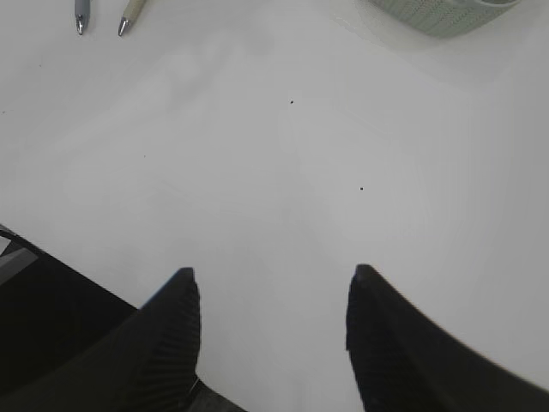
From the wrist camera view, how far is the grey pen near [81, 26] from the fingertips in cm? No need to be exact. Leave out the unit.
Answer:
37
